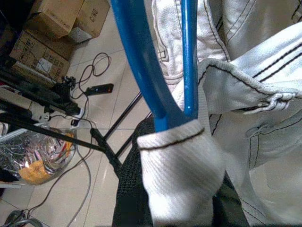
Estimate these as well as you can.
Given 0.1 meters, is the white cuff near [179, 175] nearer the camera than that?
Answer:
yes
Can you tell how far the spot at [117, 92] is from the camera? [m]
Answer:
1.141 meters or so.
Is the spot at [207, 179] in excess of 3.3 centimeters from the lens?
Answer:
yes
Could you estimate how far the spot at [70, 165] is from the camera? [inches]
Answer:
It's 44.0 inches away.
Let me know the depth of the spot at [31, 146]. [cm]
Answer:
I'd estimate 111.0 centimeters.
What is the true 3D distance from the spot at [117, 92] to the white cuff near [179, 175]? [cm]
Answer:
Estimated: 111.0 centimeters.
